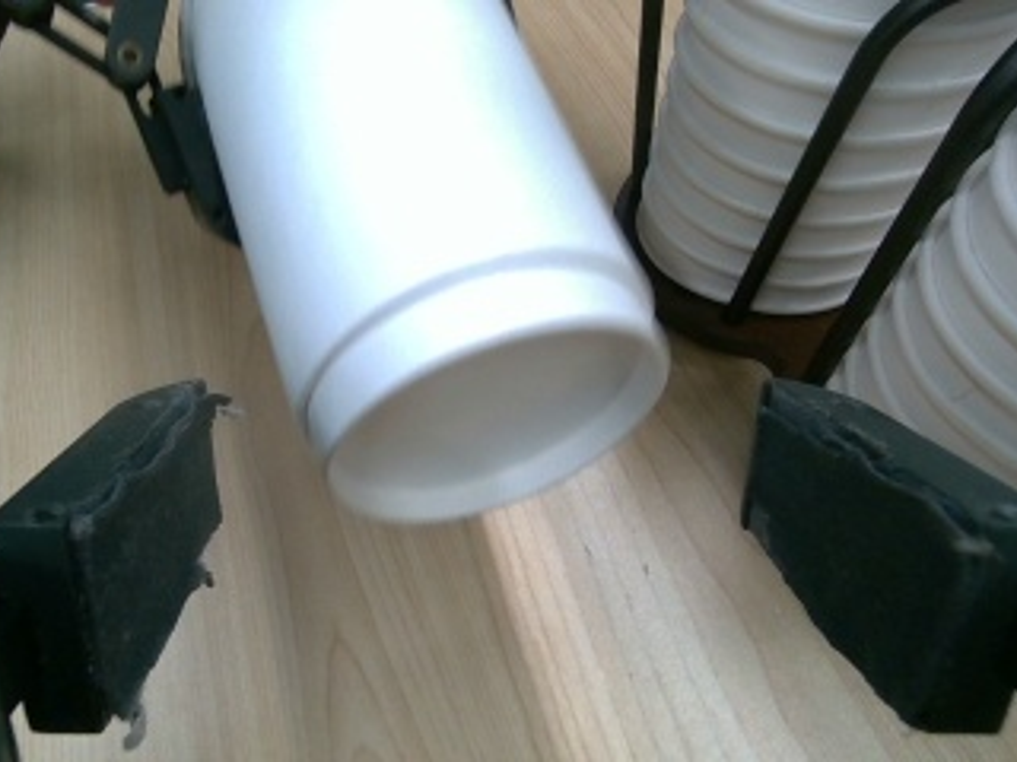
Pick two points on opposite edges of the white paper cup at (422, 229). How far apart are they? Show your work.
Physical size ≈ 5.6 cm
Opposite edges: (256, 280), (591, 178)
Size in the image = sqrt((591 - 256)^2 + (280 - 178)^2) = 350 px
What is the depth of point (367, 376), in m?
0.095
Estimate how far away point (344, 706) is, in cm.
19.3
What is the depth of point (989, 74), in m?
0.131
